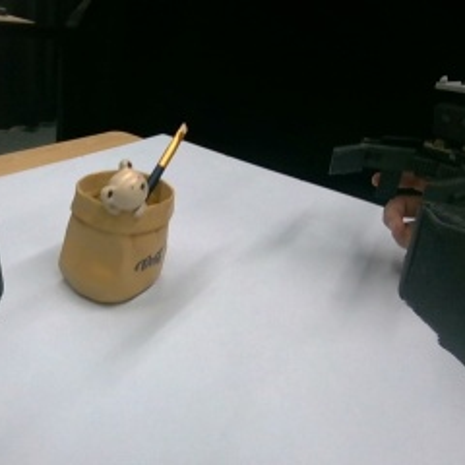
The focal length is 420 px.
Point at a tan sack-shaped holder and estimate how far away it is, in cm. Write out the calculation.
Position in the image: (115, 247)
Endpoints: (67, 228), (166, 248)
Size in the image = sqrt((166 - 67)**2 + (248 - 228)**2) = 101 px
Physical size ~ 7.5 cm
Distance = focal length * physical size / size in the image = 420 * 7.5 / 101 = 31.2 cm
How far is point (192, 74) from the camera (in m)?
1.10
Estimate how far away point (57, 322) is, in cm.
29.1
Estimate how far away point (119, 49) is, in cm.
128.6
